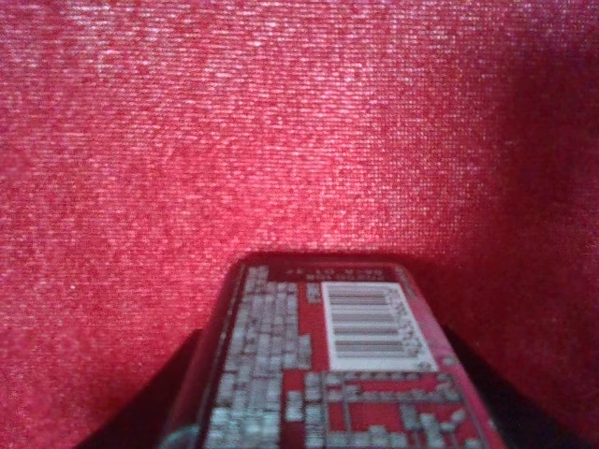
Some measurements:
Is a tin in the frame?
yes
